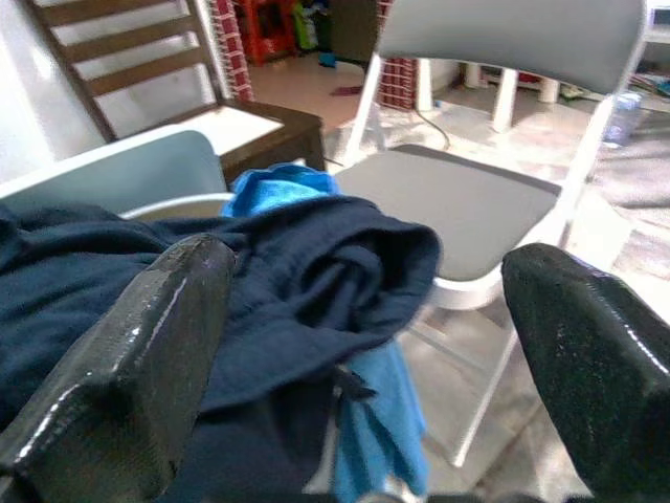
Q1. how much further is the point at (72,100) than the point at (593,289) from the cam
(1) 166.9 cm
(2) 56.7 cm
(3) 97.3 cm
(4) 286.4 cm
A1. 3

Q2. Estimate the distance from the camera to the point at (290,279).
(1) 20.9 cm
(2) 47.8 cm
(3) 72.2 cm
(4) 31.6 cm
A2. 4

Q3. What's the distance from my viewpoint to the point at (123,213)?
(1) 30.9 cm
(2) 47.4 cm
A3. 2

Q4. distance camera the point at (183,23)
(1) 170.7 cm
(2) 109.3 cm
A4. 2

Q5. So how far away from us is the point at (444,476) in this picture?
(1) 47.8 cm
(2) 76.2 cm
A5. 2

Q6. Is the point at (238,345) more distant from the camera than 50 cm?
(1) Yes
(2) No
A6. 2

